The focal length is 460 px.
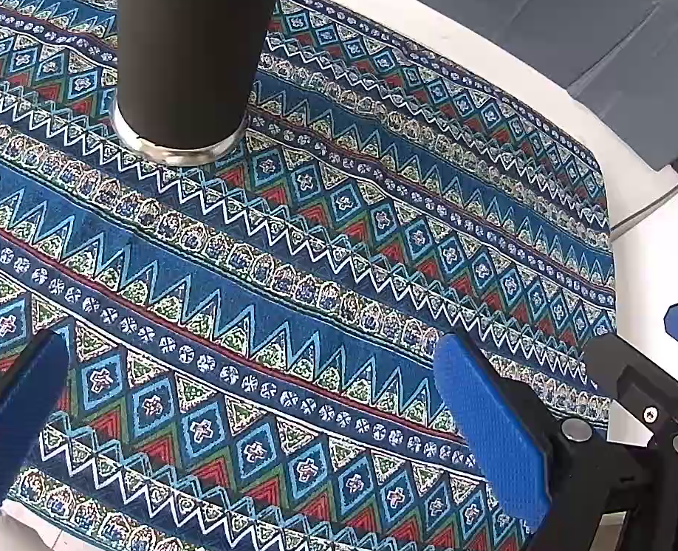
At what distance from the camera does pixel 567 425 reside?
0.08 meters

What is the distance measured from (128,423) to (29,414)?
19.8 centimetres

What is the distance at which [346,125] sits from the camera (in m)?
0.42

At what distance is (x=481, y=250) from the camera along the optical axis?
1.394 ft

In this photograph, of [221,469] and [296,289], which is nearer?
[221,469]

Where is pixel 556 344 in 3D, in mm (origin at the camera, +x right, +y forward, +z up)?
(221, 421, -75)

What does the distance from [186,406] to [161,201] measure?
154mm

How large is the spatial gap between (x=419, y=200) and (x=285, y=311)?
0.17 meters

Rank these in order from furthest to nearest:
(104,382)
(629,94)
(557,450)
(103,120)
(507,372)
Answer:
(629,94) > (507,372) > (103,120) > (104,382) > (557,450)

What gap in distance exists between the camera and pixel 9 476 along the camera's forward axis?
0.07m

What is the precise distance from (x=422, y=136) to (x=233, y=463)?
0.36 meters

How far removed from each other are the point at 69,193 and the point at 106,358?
0.13m

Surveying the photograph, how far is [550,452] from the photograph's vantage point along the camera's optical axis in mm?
76

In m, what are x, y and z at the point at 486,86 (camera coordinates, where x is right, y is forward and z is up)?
(0.197, 0.524, 0.229)

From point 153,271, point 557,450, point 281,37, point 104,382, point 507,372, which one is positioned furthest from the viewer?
point 281,37

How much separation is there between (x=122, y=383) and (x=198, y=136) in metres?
0.19

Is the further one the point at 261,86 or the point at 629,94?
the point at 629,94

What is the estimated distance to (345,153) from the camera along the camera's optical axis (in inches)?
16.04

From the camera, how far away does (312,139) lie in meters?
0.40

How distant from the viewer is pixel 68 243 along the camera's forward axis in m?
0.28

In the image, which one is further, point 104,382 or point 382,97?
point 382,97

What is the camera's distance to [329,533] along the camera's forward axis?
11.06 inches

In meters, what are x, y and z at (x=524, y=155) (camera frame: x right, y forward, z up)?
(0.226, 0.500, 0.132)
